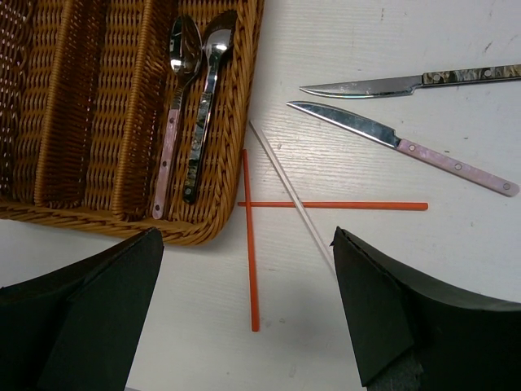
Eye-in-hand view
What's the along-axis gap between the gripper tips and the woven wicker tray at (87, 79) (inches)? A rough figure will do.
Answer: 9
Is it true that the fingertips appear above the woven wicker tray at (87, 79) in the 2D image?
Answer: no
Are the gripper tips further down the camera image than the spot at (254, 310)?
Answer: no
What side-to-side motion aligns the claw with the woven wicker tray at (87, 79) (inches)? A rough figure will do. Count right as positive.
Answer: -7
